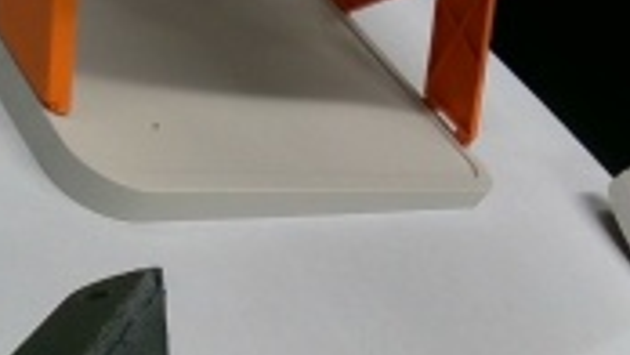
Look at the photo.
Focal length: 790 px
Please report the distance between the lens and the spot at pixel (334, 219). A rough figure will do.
~0.30m
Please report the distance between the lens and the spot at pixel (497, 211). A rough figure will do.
~0.40m
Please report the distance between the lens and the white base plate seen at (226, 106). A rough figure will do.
~0.29m
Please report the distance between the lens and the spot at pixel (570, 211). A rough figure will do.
~0.46m
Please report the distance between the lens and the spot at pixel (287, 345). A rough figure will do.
~0.22m
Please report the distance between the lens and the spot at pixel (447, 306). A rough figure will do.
~0.29m
